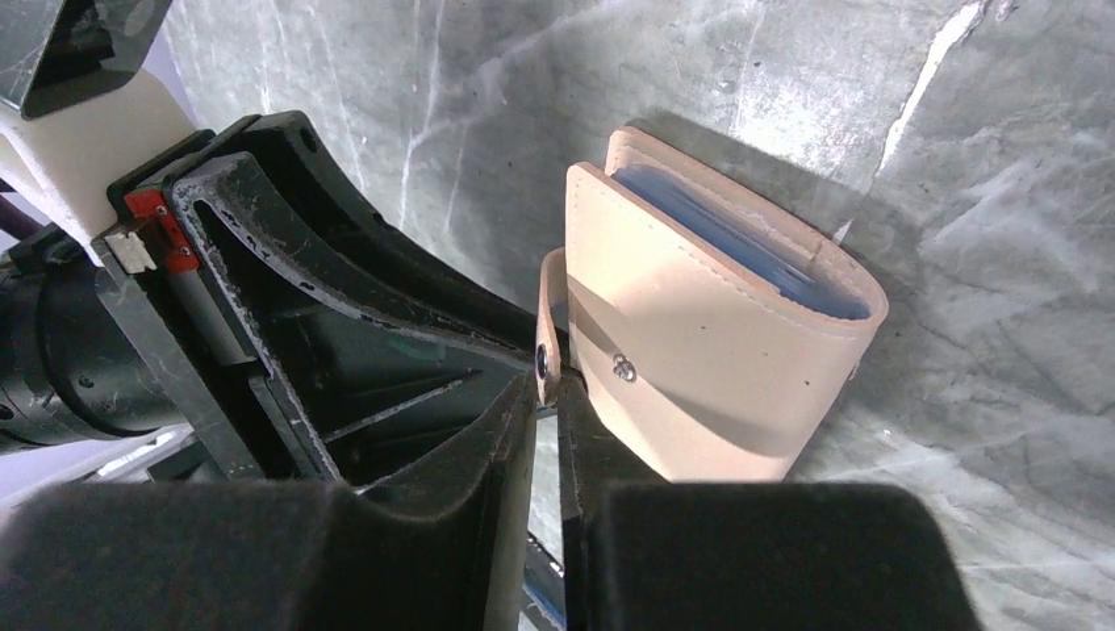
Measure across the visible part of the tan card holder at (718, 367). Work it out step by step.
Actual size ≈ 7.2 cm
Edge pixels: (566, 243), (828, 409)
Size in the image = sqrt((828 - 566)^2 + (409 - 243)^2) = 310 px
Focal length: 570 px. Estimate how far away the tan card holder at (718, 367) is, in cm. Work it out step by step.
Distance from the camera = focal length * actual size / size in the image = 570 * 7.2 / 310 = 13.2 cm
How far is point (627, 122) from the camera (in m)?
0.144
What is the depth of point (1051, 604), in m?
0.121
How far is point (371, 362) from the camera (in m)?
0.167
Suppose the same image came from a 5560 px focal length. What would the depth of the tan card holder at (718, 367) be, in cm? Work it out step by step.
Distance from the camera = focal length * actual size / size in the image = 5560 * 7.2 / 310 = 129.1 cm
